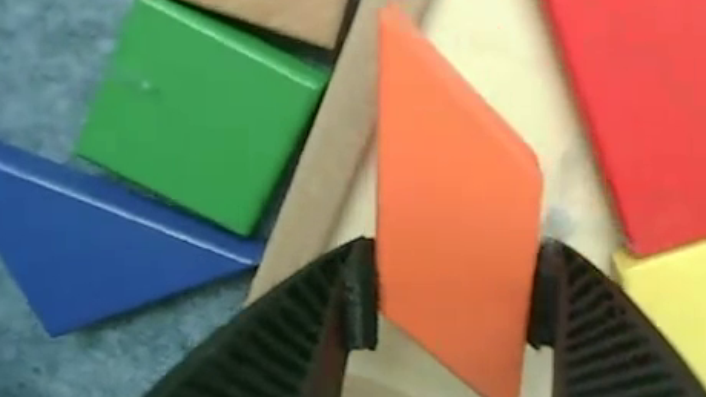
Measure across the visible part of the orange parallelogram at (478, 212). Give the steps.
Real size ≈ 2.6 cm
Endpoints: (376, 212), (542, 212)
Apparent size = 542 - 376 = 166 px
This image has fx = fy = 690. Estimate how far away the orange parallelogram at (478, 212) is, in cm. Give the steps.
Depth = focal length · real size / apparent size = 690 · 2.6 / 166 = 10.8 cm
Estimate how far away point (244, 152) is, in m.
0.120
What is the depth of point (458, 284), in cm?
11.3
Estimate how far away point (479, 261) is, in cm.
11.1
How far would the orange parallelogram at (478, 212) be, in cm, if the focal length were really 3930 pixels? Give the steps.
Depth = focal length · real size / apparent size = 3930 · 2.6 / 166 = 61.6 cm
